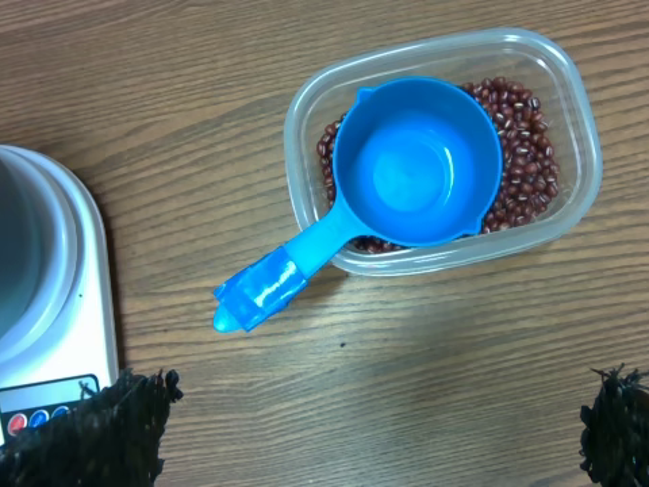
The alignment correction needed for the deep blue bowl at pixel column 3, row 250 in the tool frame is 193 mm left and 24 mm down.
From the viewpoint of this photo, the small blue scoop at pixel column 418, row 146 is 263 mm away.
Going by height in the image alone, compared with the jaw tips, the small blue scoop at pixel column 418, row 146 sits higher.
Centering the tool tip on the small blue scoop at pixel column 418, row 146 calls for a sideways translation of 20 mm right.
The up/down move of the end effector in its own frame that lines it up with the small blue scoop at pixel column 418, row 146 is 14 mm up.
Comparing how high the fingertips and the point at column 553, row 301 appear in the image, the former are lower.
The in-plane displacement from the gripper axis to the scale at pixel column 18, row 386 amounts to 233 mm left and 128 mm down.
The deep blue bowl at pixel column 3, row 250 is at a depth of 219 mm.
